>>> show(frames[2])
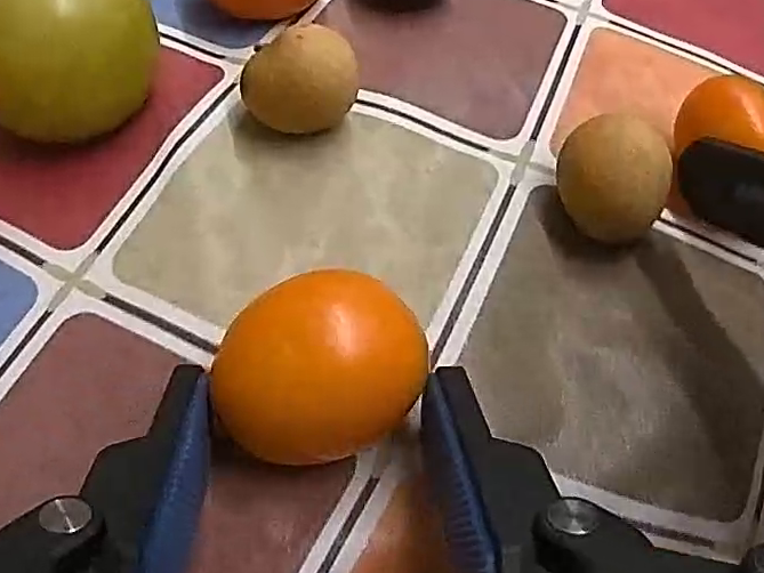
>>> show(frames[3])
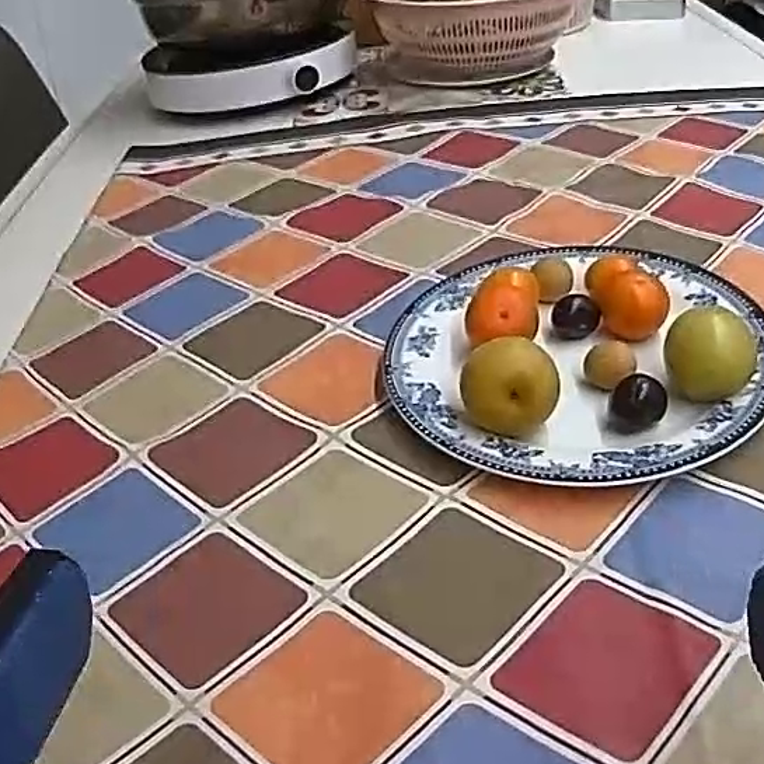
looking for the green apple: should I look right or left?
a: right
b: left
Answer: a
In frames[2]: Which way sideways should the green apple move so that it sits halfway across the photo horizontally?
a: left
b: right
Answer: b
